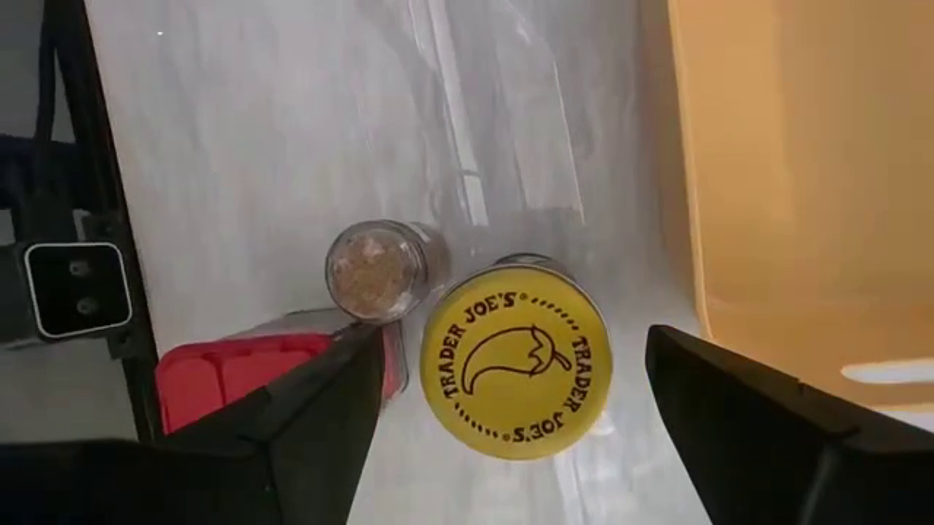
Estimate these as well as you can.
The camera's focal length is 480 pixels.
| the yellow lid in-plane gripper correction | Left 0.000 m, down 0.006 m. |
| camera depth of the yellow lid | 0.116 m. |
